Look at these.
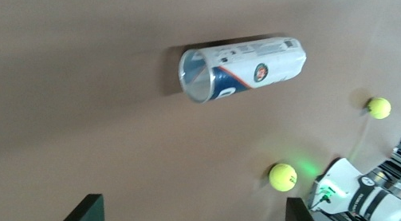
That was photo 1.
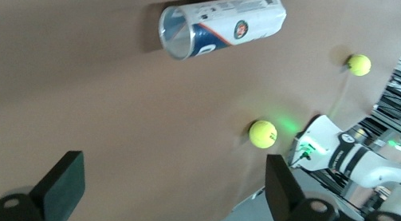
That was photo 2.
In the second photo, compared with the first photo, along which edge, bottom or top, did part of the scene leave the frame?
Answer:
top
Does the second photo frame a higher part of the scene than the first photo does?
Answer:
no
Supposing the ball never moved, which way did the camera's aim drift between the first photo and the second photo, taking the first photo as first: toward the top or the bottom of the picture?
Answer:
the bottom
